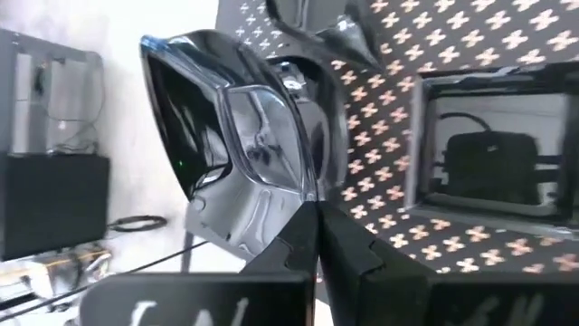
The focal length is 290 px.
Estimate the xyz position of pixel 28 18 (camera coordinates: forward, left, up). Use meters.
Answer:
(2.561, 2.318, 1.297)

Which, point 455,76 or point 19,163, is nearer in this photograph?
point 455,76

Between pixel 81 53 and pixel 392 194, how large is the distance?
258.6cm

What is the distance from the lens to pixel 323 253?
0.090 metres

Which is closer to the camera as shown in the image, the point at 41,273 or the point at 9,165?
the point at 9,165

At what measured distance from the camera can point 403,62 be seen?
0.149 metres

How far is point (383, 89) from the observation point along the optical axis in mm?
155

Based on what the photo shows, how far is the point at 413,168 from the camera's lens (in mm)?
133

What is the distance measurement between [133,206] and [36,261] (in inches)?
40.79

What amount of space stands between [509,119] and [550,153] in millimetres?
20

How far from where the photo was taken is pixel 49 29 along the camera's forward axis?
2379mm

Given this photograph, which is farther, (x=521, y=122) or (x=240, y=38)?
(x=240, y=38)

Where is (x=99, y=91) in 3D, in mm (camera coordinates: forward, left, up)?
(2055, 1364, 524)

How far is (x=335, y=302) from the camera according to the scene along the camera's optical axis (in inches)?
3.18

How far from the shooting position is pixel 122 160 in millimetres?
1928

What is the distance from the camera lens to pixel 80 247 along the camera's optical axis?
2.057 metres

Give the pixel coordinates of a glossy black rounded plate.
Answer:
[241,144]

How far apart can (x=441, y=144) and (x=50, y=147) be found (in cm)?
253.2
